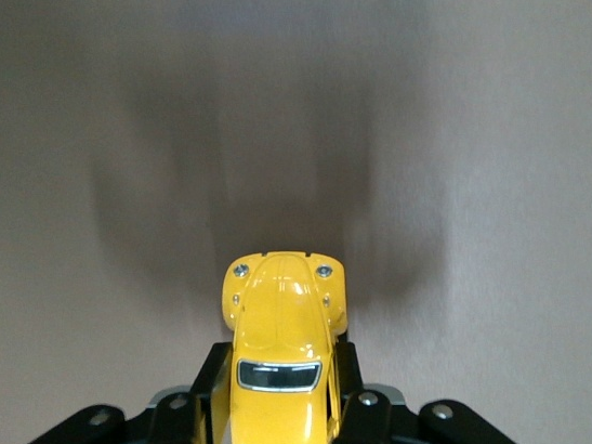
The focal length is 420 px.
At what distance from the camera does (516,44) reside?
0.148 meters

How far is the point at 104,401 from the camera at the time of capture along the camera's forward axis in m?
0.200

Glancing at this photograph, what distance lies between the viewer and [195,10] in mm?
162

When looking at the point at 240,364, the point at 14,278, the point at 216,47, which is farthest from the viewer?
the point at 14,278

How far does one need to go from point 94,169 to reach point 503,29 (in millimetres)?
172

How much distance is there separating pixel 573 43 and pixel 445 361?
0.131 meters

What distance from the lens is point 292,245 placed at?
174 mm

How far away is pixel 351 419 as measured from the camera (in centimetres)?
10.6

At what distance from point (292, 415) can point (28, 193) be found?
14.8 centimetres

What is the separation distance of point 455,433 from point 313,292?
0.195 ft

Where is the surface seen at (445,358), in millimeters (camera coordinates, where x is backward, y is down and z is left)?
(-173, 57, -62)

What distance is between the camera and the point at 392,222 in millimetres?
166

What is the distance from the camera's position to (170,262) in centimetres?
18.3

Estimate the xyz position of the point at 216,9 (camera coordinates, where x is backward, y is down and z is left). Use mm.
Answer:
(-161, -83, 31)

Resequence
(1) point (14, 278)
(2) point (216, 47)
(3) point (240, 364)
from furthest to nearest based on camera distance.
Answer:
(1) point (14, 278)
(2) point (216, 47)
(3) point (240, 364)

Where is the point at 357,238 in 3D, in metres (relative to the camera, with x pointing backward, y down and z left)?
(-0.169, 0.007, -0.025)

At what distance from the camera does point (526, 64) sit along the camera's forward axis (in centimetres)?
14.9

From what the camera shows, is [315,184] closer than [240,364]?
No

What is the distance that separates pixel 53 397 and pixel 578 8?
0.903ft

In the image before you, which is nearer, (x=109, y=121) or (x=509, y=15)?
(x=509, y=15)

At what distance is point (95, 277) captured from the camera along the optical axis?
0.620ft

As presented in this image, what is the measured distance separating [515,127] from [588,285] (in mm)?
69

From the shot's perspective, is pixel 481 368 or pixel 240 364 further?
pixel 481 368
